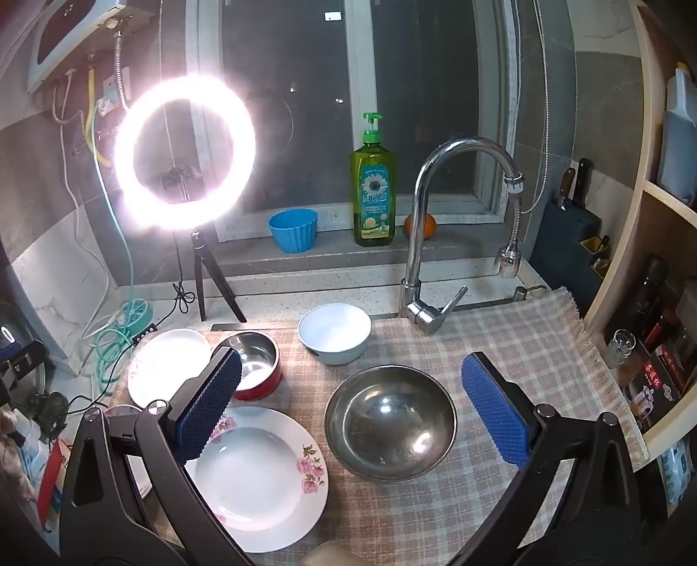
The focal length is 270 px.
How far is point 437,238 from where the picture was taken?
61.4cm

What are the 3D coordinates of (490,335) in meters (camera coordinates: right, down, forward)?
(0.251, 0.107, 0.426)

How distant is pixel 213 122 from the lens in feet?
1.612

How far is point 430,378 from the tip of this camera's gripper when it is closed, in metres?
0.204

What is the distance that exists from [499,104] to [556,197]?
28.6 centimetres

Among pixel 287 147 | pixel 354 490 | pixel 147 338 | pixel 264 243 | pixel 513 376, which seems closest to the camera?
pixel 354 490

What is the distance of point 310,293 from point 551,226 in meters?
0.601

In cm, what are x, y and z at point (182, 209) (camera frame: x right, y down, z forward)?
(-28.8, -11.4, 38.8)

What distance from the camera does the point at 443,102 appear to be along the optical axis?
1.750 ft

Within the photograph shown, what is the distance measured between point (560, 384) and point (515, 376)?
9.2cm

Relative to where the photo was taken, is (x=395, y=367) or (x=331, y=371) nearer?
(x=395, y=367)

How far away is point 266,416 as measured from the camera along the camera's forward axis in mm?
305

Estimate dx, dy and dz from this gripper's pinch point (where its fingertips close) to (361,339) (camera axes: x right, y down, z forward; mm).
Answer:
(16, 52, 235)

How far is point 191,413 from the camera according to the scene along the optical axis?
0.212 ft

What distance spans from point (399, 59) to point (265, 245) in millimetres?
557

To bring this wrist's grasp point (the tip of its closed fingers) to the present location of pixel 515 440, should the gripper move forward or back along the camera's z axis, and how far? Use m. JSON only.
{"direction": "back", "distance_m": 0.069}

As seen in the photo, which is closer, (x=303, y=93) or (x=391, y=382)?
(x=391, y=382)

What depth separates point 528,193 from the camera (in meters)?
0.532

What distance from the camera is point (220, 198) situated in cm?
39.7

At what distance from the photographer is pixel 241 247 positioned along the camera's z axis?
629mm

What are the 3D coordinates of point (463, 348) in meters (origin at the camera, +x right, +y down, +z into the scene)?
(0.190, 0.121, 0.409)

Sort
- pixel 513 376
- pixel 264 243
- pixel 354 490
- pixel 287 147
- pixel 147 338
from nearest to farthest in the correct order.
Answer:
pixel 354 490
pixel 513 376
pixel 147 338
pixel 287 147
pixel 264 243

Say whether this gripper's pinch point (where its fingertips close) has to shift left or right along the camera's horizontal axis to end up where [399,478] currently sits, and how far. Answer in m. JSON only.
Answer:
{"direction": "right", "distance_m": 0.048}

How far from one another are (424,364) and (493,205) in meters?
0.530

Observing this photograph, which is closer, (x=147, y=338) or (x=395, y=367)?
(x=395, y=367)

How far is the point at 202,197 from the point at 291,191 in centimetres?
26.6

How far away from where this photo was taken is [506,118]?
51.3 cm
